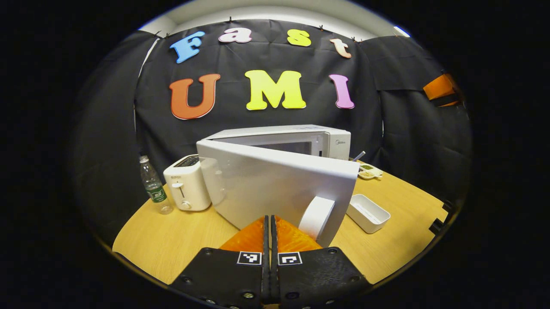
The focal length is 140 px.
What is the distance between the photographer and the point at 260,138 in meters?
0.325

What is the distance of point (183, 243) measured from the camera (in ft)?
0.697

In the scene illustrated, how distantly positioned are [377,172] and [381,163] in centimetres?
46.3

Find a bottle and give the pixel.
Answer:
(154, 186)

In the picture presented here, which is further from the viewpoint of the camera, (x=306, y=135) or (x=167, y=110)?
(x=167, y=110)

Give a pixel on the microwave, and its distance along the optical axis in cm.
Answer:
(300, 142), 36.3 cm

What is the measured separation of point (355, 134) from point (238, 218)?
913 mm

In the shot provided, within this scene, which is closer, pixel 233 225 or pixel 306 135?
pixel 233 225

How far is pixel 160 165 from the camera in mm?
615

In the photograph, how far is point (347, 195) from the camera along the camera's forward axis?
10.5cm

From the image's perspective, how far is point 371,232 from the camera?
208 mm

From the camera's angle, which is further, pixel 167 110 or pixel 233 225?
pixel 167 110

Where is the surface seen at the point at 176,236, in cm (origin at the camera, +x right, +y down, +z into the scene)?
(-25.2, 24.1, 23.2)

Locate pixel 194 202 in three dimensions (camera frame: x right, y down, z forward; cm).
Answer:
(-23.6, 16.1, 34.2)

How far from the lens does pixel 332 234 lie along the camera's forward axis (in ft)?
0.398

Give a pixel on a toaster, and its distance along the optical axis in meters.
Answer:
(187, 182), 0.320 meters

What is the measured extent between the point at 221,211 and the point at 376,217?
0.414 metres

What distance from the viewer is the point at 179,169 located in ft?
1.077

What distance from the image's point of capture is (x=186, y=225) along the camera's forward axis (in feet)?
0.922

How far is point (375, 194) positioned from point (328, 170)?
1.441 feet
